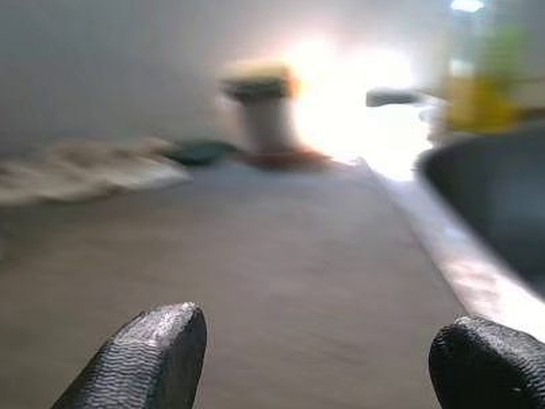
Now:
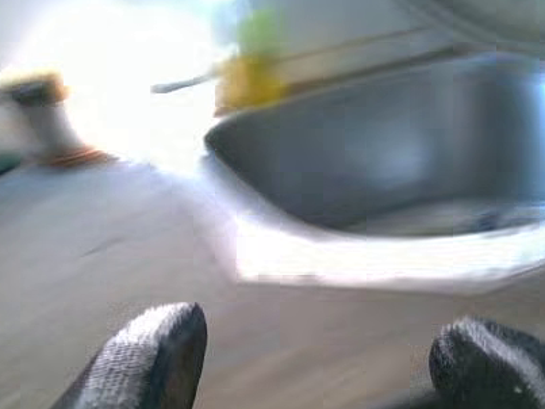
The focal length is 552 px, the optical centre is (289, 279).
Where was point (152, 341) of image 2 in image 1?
on the gripper
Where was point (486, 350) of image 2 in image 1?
on the gripper
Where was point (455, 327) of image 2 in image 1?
on the gripper
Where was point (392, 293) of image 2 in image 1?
out of view
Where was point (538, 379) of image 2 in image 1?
on the gripper
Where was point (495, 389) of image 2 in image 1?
on the gripper
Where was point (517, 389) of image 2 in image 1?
on the gripper
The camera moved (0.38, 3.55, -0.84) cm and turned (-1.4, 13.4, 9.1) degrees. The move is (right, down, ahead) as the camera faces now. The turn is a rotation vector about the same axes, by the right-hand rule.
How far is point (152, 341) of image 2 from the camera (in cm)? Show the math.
Match in image 1: it moves with the camera, so can't triangulate
Estimated depth: about 7.9 cm
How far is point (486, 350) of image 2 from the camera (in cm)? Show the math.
Match in image 1: it moves with the camera, so can't triangulate
Estimated depth: about 8.4 cm
